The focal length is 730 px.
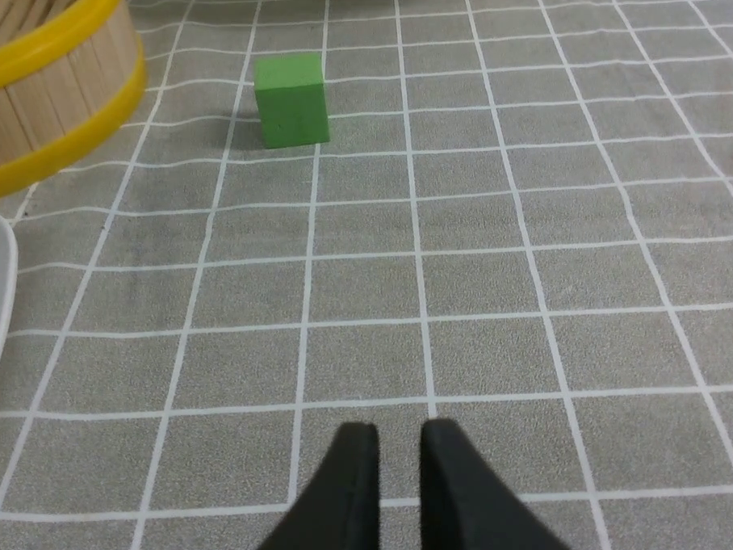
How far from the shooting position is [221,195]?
340 millimetres

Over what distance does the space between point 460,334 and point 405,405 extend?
0.038 meters

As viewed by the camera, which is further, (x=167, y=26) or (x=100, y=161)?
(x=167, y=26)

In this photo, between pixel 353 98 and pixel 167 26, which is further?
pixel 167 26

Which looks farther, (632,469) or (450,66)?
(450,66)

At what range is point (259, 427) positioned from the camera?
0.807ft

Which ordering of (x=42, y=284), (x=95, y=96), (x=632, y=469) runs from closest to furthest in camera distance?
1. (x=632, y=469)
2. (x=42, y=284)
3. (x=95, y=96)

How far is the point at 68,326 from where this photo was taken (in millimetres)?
285

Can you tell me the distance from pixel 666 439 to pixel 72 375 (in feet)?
0.677

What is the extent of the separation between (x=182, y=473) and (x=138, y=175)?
17.3 centimetres

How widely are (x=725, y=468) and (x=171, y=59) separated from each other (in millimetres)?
363

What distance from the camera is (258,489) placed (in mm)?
229

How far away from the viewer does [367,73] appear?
41.1 centimetres

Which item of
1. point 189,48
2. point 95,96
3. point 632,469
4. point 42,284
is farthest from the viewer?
point 189,48

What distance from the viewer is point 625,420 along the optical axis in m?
0.242

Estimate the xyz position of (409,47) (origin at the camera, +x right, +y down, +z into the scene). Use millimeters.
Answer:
(25, -133, 429)

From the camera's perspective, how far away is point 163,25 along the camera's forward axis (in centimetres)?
47.0

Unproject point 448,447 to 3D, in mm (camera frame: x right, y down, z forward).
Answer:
(11, 24, 101)

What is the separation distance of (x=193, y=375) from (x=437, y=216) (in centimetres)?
12.6

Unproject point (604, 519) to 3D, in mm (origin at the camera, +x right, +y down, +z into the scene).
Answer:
(70, 72, 218)

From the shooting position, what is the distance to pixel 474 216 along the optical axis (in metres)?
0.319

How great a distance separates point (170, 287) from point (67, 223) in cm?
7.2

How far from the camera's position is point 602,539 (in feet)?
0.702
